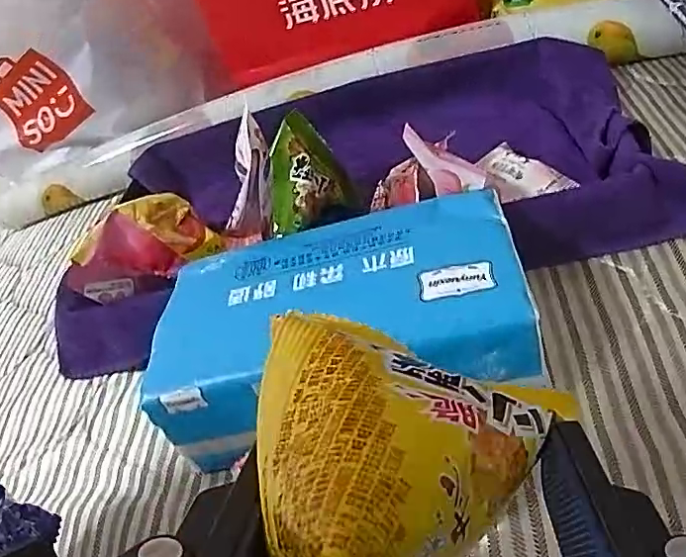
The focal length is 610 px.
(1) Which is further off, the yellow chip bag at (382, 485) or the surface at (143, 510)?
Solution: the surface at (143, 510)
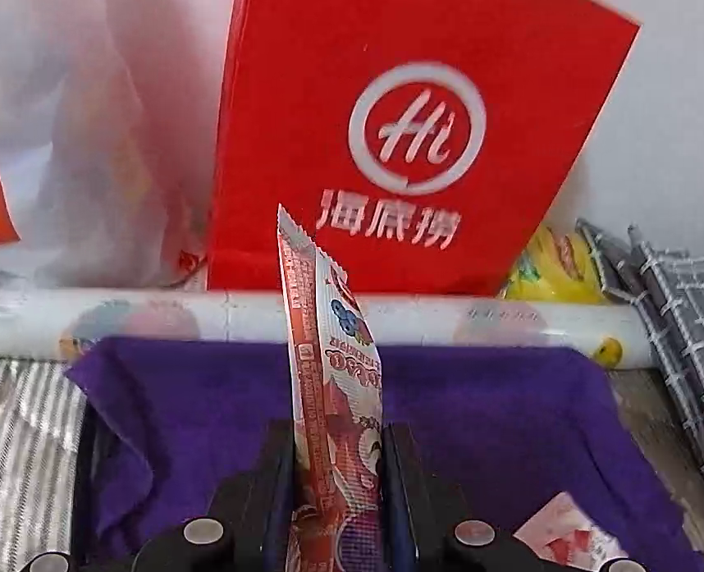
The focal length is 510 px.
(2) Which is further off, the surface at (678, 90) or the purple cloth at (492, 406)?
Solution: the surface at (678, 90)
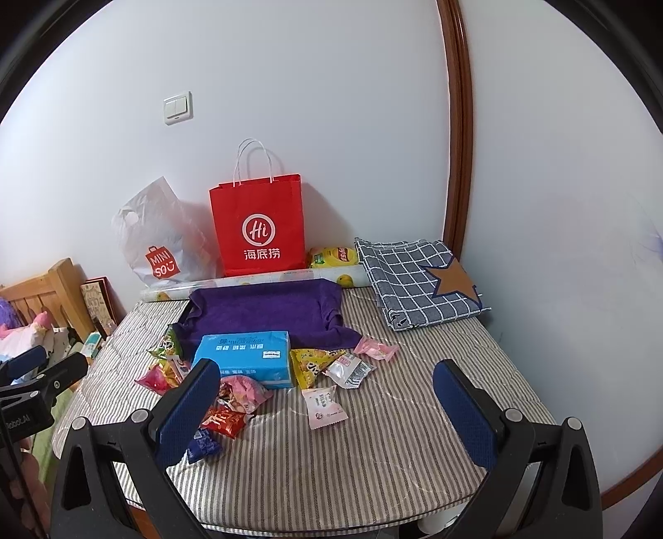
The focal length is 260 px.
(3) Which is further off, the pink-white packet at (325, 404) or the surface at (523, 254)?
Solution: the surface at (523, 254)
